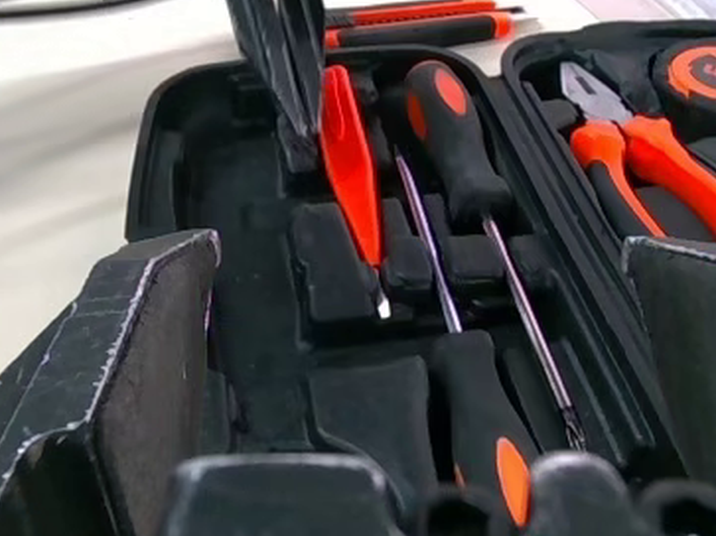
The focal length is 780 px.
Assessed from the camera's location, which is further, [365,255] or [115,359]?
[365,255]

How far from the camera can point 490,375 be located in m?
0.224

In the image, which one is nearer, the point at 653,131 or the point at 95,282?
the point at 95,282

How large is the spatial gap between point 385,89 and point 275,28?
0.239 feet

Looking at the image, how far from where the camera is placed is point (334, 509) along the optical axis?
0.177 feet

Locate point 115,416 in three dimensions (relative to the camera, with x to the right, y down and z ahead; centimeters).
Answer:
(-1.9, 1.2, 6.3)

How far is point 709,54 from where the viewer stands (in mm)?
335

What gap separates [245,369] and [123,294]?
0.552 ft

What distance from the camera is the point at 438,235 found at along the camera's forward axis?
270 millimetres

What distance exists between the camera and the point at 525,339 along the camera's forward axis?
243 millimetres

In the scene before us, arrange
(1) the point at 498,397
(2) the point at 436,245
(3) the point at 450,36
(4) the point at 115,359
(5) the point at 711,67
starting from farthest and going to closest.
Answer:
1. (3) the point at 450,36
2. (5) the point at 711,67
3. (2) the point at 436,245
4. (1) the point at 498,397
5. (4) the point at 115,359

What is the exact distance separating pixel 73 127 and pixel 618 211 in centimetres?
23.7

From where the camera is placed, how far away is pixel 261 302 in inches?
10.26

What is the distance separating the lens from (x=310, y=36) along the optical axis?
0.275 m

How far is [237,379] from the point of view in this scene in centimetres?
23.6

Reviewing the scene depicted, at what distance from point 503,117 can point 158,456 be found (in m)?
0.255

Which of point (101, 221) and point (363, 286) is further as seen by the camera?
point (101, 221)

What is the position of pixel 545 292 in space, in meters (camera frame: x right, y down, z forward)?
(0.060, 0.008, 0.251)

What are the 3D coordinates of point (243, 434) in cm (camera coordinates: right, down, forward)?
(-3.2, 4.6, 22.2)

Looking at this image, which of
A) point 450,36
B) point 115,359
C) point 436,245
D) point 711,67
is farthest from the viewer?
point 450,36

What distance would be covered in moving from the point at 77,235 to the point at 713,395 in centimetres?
26.4

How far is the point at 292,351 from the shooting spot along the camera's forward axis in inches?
9.64

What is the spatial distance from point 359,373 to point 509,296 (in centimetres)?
5.9
